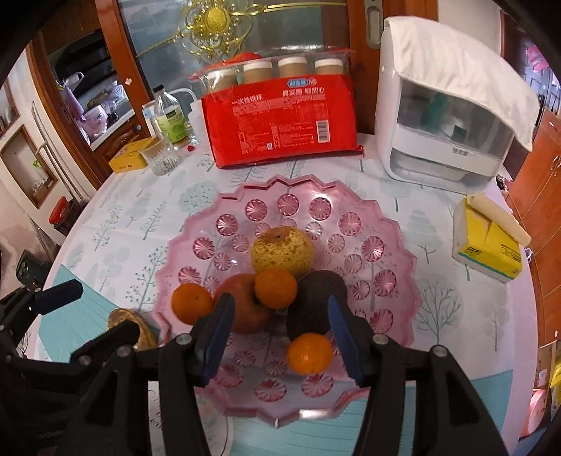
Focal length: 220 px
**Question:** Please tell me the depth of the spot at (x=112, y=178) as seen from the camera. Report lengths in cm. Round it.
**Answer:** ~52 cm

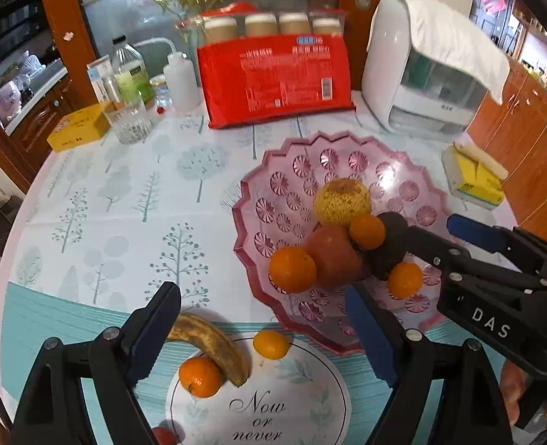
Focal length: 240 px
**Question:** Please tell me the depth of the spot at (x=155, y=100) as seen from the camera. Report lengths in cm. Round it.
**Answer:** ~45 cm

